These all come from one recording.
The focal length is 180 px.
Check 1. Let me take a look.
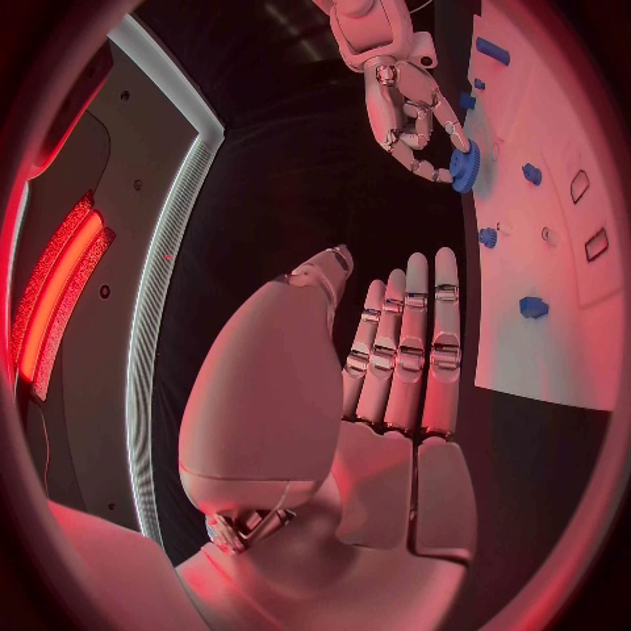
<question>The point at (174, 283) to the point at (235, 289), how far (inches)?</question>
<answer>That's roughly 29.8 inches.</answer>
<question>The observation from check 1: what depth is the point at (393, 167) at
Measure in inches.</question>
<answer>Its depth is about 25.1 inches.</answer>
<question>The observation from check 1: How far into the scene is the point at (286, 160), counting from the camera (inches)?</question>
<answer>34.3 inches or so.</answer>
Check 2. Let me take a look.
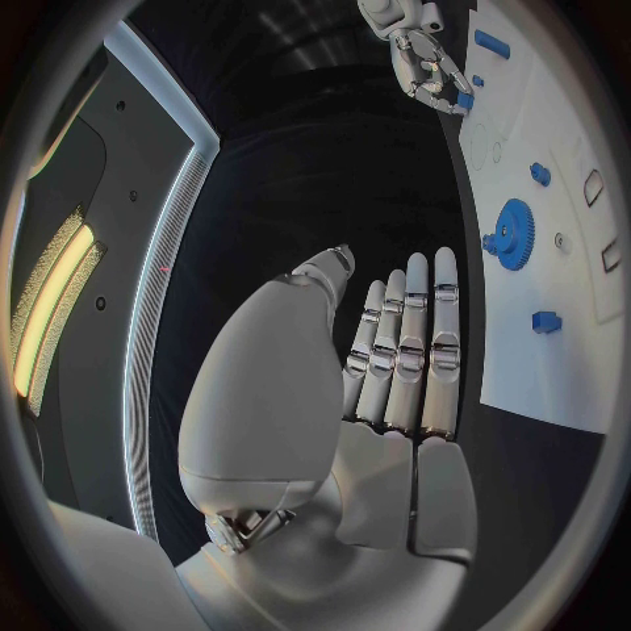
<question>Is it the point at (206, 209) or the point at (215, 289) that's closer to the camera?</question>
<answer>The point at (215, 289) is in front.</answer>
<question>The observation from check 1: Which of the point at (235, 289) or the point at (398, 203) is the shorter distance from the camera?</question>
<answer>The nearer one is the point at (398, 203).</answer>
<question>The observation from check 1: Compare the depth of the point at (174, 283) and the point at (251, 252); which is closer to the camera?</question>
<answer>That's the point at (251, 252).</answer>
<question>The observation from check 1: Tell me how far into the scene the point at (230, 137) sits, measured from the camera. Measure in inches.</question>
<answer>About 49.0 inches from the camera.</answer>
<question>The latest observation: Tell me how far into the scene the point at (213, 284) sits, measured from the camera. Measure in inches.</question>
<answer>I'd say 35.0 inches.</answer>
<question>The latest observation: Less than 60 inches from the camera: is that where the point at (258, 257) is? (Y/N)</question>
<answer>Y</answer>
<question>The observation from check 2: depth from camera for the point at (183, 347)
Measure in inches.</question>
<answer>It's 35.6 inches away.</answer>
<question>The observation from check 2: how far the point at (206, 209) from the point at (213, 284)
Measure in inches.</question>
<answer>About 23.8 inches, straight-line.</answer>
